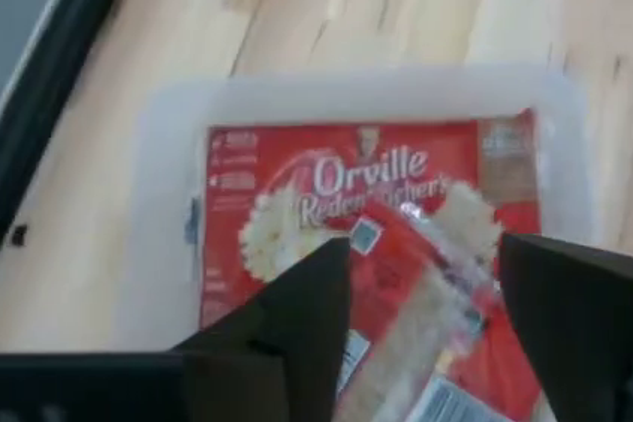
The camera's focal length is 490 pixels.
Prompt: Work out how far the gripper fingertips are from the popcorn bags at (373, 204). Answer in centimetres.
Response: 9.9 centimetres.

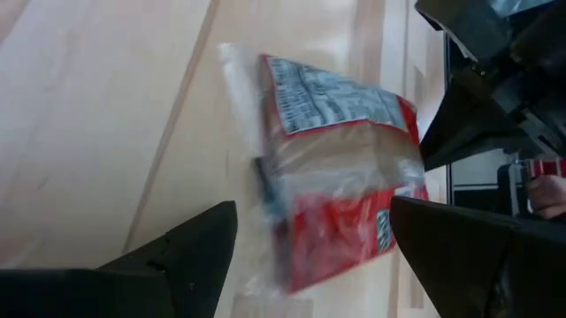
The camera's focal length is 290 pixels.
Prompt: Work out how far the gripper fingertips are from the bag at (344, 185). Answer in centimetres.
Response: 2.9 centimetres.

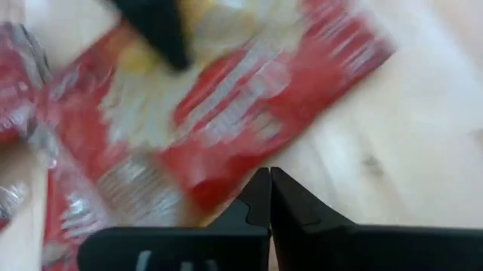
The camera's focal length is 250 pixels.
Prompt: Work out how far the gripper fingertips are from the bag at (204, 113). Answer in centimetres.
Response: 5.3 centimetres.

